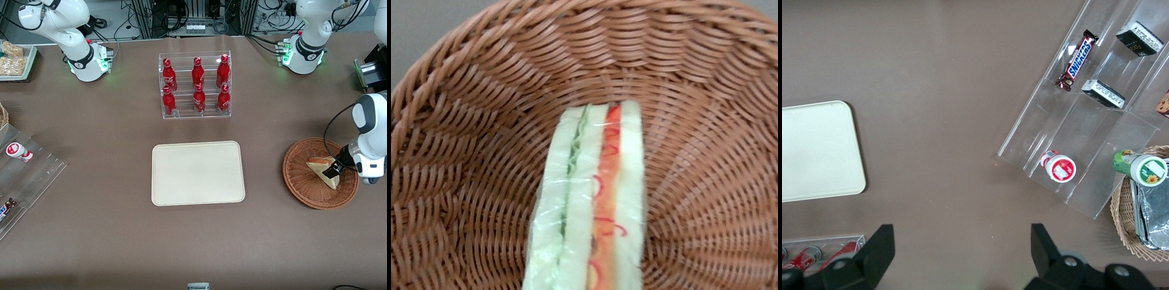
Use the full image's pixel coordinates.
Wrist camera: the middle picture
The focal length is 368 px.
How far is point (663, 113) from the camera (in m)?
0.229
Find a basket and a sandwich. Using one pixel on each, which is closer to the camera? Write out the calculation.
Basket: at (772, 139), depth: about 22.8 cm
Sandwich: at (592, 262), depth: about 15.3 cm
Compare the depths: 15.3 < 22.8
Answer: sandwich
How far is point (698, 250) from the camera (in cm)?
24.9
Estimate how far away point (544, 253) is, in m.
0.157
